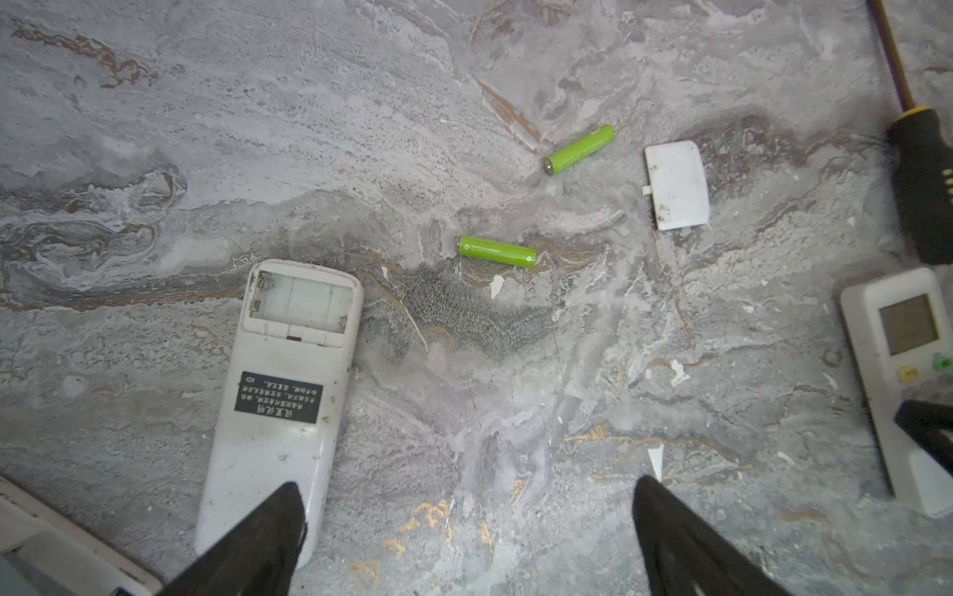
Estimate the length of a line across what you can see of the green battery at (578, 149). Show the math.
Physical size ≈ 4.6 cm
Edges: (544, 169), (613, 130)
Size in pixels = sqrt((613 - 544)^2 + (169 - 130)^2) = 79 px
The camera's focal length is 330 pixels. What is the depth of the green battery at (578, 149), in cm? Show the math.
Depth = focal length * physical size / size in pixels = 330 * 4.6 / 79 = 19.2 cm
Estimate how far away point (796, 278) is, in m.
0.21
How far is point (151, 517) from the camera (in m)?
0.16
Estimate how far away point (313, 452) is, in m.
0.16
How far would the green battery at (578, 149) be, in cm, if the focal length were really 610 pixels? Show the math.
Depth = focal length * physical size / size in pixels = 610 * 4.6 / 79 = 35.5 cm
